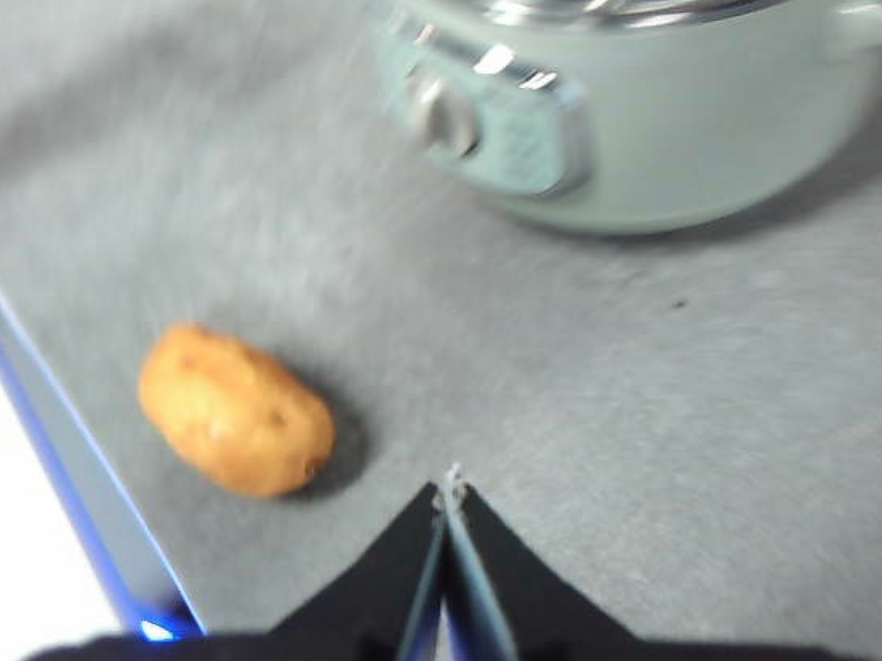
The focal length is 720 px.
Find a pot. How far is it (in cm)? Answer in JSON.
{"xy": [681, 120], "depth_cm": 27.7}
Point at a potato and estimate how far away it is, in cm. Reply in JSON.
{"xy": [237, 412], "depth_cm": 29.8}
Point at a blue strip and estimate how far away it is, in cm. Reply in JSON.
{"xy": [40, 440], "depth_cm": 36.7}
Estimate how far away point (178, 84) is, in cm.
47.6
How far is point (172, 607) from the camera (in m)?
0.319
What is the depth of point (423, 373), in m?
0.349
